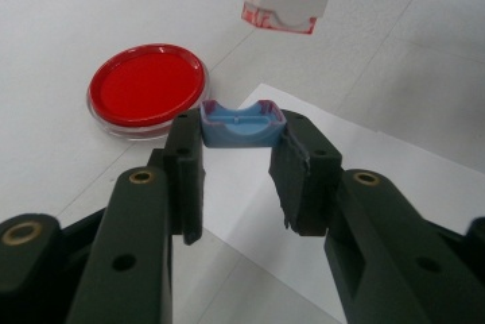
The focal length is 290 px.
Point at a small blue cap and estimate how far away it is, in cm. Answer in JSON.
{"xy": [243, 124], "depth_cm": 8.1}
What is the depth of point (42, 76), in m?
0.224
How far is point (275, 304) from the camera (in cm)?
12.5
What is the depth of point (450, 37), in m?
0.218
